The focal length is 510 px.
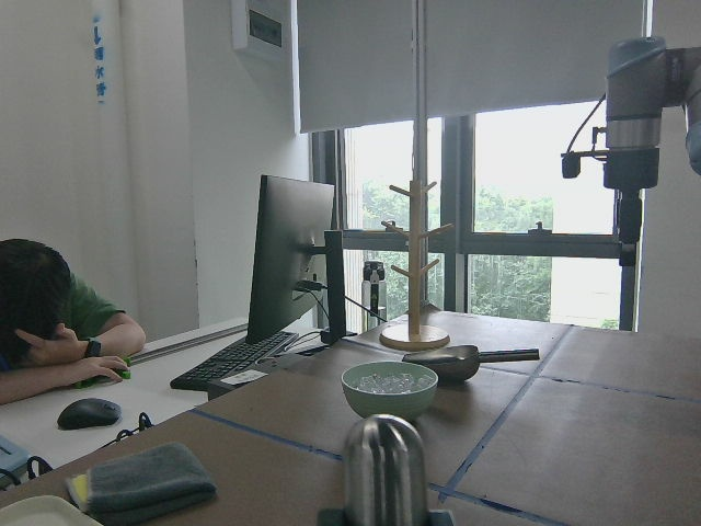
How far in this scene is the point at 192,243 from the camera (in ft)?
7.735

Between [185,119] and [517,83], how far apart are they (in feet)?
5.050

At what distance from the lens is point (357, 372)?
74.8 cm

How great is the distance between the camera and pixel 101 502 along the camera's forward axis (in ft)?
1.602

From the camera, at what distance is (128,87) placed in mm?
2426

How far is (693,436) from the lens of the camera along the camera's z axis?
2.071 feet

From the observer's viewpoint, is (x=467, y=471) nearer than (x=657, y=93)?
Yes

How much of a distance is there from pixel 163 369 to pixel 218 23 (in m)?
1.851

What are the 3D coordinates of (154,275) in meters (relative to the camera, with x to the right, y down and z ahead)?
(-0.962, 0.047, 2.501)

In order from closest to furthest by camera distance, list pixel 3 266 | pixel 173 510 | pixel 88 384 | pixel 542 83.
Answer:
pixel 173 510 < pixel 3 266 < pixel 88 384 < pixel 542 83

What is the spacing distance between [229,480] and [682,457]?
51.4 centimetres

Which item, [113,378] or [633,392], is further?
[113,378]

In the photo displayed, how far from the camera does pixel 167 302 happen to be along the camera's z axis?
2483 mm

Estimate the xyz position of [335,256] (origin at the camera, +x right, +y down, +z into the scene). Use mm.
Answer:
(-35, -21, 1172)

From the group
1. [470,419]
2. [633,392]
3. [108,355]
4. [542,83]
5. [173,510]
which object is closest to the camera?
[173,510]

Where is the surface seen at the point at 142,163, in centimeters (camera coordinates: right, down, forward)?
(-99.8, -49.0, 244.3)

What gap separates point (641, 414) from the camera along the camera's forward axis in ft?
2.298

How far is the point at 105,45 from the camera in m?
2.323

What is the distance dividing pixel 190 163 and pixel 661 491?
2183 millimetres

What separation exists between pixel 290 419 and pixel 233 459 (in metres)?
0.126

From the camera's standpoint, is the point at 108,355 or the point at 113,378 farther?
the point at 108,355

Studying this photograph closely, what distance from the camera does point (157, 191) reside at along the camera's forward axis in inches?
95.41

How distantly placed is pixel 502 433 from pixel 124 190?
229.6cm
